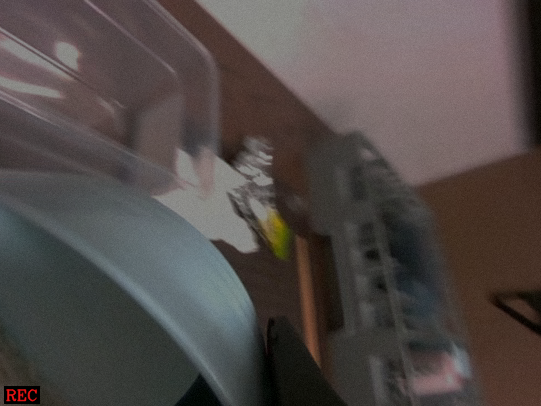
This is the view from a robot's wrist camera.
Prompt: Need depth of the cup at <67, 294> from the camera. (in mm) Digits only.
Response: 113

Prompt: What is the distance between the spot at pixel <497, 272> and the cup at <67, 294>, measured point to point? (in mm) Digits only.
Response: 1116

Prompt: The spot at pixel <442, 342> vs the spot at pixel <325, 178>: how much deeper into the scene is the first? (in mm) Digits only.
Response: 96

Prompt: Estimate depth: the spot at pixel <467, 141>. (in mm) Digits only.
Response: 942

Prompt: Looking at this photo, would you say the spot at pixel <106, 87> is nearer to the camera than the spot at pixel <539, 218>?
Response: Yes

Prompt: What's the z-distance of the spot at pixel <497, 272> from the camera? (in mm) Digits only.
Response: 990

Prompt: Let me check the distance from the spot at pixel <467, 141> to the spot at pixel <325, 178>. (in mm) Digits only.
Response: 546

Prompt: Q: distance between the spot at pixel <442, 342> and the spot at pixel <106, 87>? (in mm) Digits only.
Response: 710

